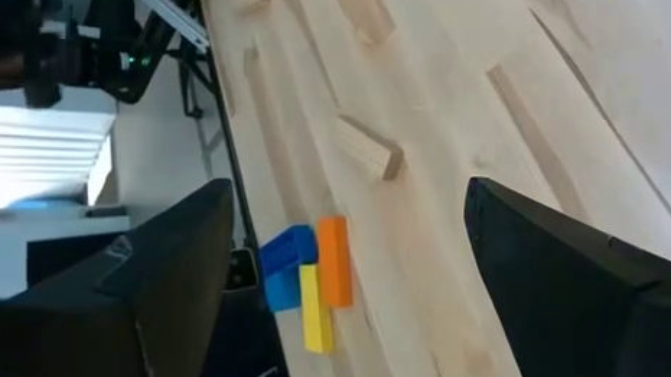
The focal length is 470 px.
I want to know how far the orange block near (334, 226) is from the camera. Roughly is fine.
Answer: 40 cm.
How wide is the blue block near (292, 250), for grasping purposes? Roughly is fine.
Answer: 3 cm.
